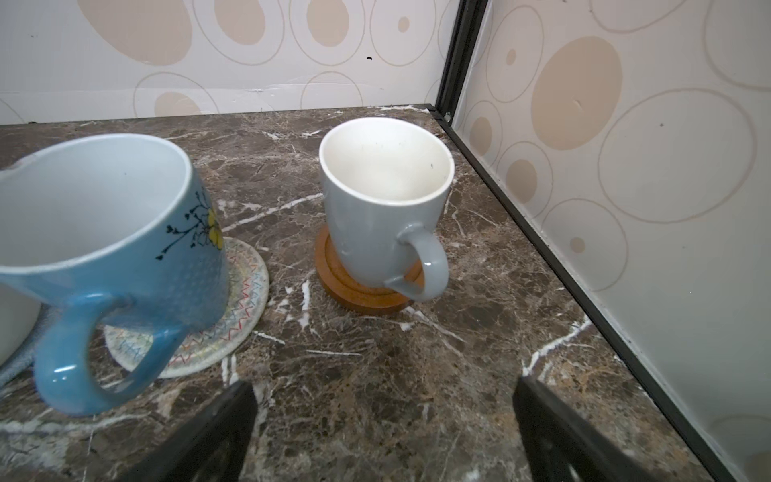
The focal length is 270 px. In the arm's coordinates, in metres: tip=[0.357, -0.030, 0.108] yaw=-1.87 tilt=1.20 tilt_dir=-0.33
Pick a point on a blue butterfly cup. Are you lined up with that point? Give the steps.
Blue butterfly cup: pixel (127, 208)
Where the gripper would land if lowered straight down: (369, 438)
Gap right in the picture ≈ -0.149 m
Gap up in the picture ≈ 0.094 m
Picture right, in the arm's axes = (cos(yaw), sin(yaw)) = (cos(-1.87), sin(-1.87)) = (-0.295, -0.956)
Picture up, in the arm's axes = (-sin(yaw), cos(yaw)) = (0.956, -0.295)
Move = gap right × picture right + gap up × picture up = -0.149 × (-0.295, -0.956) + 0.094 × (0.956, -0.295) = (0.134, 0.115) m
Goal = tip + move = (0.357, -0.030) + (0.134, 0.115) = (0.491, 0.085) m
Distance to move = √(0.134² + 0.115²) = 0.177 m
Lined up (within 0.02 m)? 0.177 ≥ 0.02, so no
